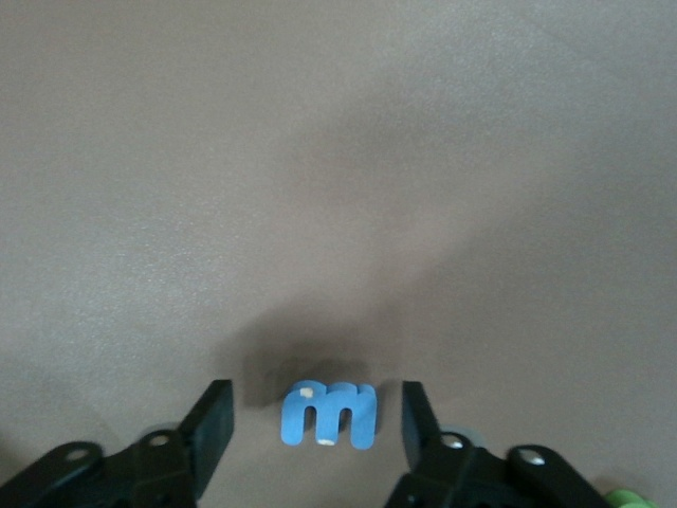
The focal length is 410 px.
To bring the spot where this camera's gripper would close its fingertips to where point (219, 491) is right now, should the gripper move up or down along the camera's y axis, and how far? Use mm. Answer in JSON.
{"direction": "down", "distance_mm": 35}

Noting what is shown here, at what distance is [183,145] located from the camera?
5.94 inches

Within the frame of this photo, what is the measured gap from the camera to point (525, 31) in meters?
0.146

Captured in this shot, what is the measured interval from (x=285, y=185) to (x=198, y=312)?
0.196 ft

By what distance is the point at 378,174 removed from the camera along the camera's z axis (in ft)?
0.500

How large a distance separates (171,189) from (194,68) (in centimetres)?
4.5

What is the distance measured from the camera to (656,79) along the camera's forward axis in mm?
148

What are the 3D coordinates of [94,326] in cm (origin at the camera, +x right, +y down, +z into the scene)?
(-9.7, 2.7, 16.0)

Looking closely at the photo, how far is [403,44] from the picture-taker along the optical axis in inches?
5.76

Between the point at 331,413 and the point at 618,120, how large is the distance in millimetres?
154

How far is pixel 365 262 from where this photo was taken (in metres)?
0.157

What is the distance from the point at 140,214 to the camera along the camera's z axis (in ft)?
0.506

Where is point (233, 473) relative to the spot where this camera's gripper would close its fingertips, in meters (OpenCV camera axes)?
(-0.035, 0.027, 0.005)

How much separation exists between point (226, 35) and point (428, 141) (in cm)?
8.2

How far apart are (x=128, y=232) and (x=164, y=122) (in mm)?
43

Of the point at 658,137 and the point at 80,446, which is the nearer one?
the point at 80,446

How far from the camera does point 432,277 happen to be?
0.158 m

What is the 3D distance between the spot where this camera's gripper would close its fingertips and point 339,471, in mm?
28

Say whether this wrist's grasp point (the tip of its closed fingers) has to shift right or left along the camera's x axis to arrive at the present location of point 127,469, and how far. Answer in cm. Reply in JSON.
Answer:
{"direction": "left", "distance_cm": 4.6}

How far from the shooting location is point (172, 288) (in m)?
0.158

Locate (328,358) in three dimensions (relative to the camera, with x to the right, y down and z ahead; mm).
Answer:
(-5, 39, 162)

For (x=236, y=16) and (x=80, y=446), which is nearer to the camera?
(x=80, y=446)

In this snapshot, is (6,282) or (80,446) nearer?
(80,446)

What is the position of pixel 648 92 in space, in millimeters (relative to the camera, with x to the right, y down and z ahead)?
(112, -61, 149)

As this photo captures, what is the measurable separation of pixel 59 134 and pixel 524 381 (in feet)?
0.662
